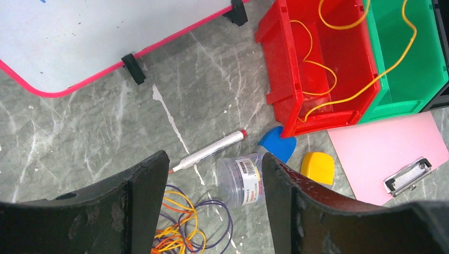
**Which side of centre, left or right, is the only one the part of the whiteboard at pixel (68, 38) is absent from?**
Right.

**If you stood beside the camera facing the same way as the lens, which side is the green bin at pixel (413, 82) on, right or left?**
Right.

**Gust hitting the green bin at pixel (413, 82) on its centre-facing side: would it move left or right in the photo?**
Right.

